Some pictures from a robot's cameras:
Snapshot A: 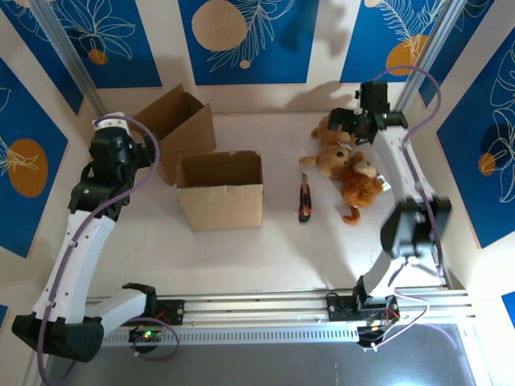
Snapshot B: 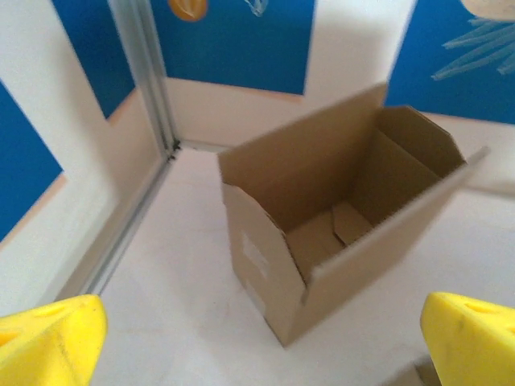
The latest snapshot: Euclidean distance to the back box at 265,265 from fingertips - 0.216 m
